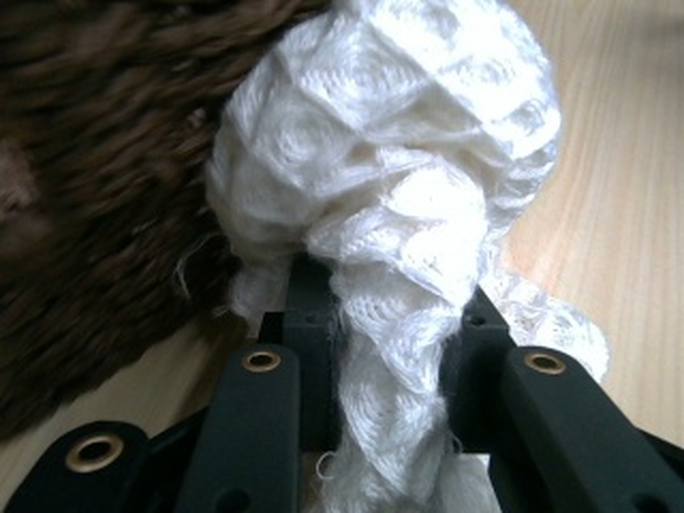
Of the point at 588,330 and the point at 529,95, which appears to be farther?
the point at 588,330

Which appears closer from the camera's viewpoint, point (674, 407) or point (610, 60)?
point (674, 407)

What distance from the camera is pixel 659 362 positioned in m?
0.162

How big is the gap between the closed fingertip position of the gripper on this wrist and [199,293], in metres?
0.050

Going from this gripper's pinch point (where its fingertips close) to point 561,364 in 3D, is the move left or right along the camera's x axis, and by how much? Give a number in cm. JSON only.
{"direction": "right", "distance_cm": 2.5}

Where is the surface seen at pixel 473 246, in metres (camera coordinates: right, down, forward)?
(0.022, -0.002, 0.080)

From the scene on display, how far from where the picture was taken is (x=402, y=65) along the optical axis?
2.96 inches

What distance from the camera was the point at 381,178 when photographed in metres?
0.079

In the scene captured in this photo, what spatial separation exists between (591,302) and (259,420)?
14.8 cm

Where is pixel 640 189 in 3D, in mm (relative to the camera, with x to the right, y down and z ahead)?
(123, -28, 192)

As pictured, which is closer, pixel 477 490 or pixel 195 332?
pixel 477 490

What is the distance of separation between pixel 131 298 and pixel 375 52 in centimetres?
8.2

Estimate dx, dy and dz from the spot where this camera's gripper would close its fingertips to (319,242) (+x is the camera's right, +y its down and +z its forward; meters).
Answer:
(-0.011, -0.010, -0.032)

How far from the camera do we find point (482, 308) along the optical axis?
81 mm

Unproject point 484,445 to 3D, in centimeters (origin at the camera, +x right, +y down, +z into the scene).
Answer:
(2.4, 3.2, 7.8)

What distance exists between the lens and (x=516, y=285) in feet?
0.357

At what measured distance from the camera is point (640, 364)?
0.528 feet

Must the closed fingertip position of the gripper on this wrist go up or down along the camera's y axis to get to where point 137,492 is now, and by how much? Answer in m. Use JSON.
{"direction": "down", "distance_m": 0.020}

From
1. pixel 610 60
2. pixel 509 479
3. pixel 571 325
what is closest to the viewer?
pixel 509 479

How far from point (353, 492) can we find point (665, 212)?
18.2 cm

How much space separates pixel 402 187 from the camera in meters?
0.079

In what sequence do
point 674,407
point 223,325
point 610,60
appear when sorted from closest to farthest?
point 223,325, point 674,407, point 610,60

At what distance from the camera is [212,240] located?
11.8 cm

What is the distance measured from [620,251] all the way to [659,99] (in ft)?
0.297

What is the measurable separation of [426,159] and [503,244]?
3.94 inches

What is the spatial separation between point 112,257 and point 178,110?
0.036 metres

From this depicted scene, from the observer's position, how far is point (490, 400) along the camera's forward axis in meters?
0.076
